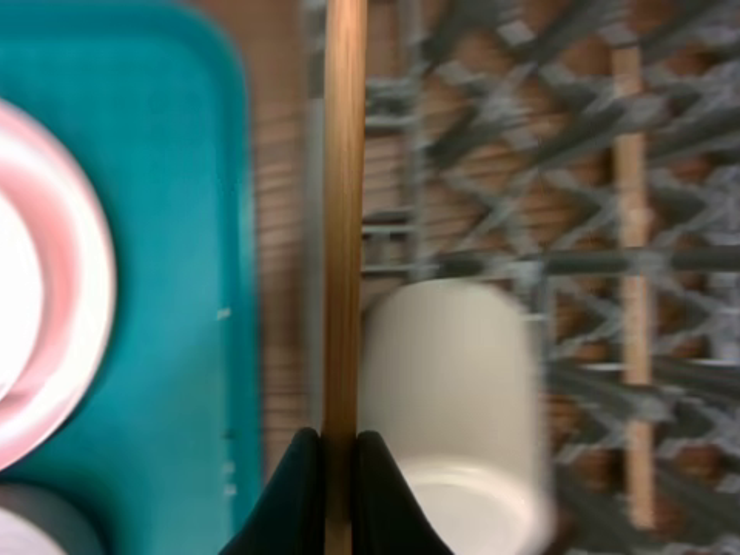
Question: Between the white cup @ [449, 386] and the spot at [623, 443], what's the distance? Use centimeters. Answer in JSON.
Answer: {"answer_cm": 14.3}

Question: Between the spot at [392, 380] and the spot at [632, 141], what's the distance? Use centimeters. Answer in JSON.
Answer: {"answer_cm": 18.5}

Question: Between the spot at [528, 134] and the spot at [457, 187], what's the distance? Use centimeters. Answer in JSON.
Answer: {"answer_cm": 4.9}

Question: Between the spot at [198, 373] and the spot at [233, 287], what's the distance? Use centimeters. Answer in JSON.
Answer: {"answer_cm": 4.7}

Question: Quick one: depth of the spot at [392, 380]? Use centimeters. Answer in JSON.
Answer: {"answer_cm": 17.1}

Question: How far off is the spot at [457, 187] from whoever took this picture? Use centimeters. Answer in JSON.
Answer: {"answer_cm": 25.7}

